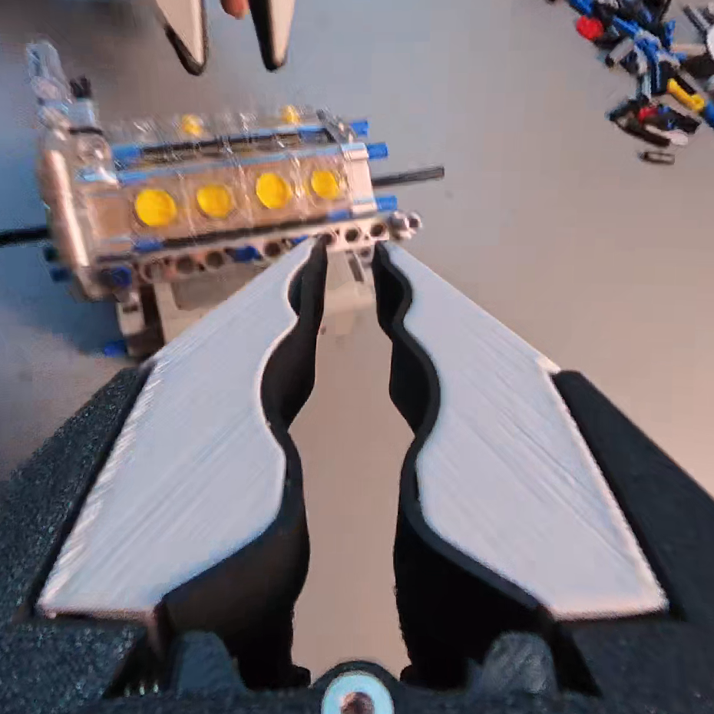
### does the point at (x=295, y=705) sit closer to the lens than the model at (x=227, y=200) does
Yes

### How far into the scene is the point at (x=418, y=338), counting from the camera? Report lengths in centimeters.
10.4 centimeters

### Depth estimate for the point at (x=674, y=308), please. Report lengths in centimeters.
27.0 centimeters

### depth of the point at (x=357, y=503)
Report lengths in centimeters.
21.1 centimeters

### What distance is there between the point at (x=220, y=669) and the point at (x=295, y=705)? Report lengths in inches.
0.4 inches

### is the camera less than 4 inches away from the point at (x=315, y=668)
No

